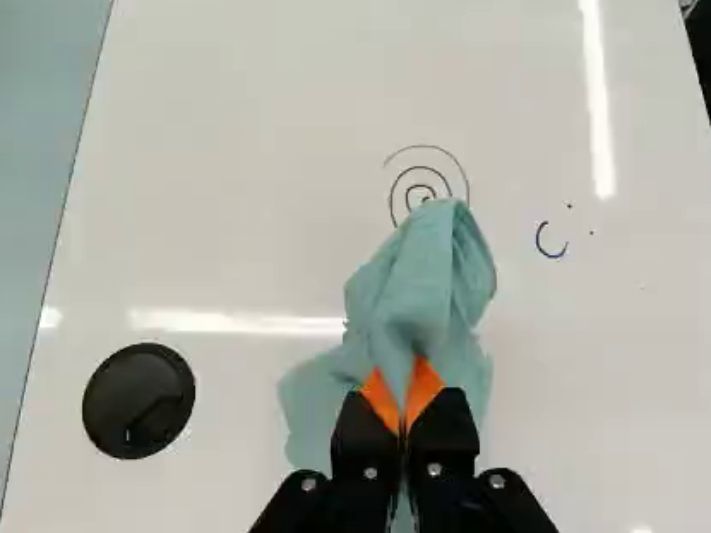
Q: From this vantage point, how far off is the white table at pixel (266, 84) in cm?
A: 39.3
Q: Teleop here, how wide is the round black cover at pixel (139, 401) so I can set the jaws in cm?
A: 8.7
Q: Give an estimate of the distance between the round black cover at pixel (139, 401) and the black spiral drawing at pixel (422, 170). (Unit: cm)
A: 30.1
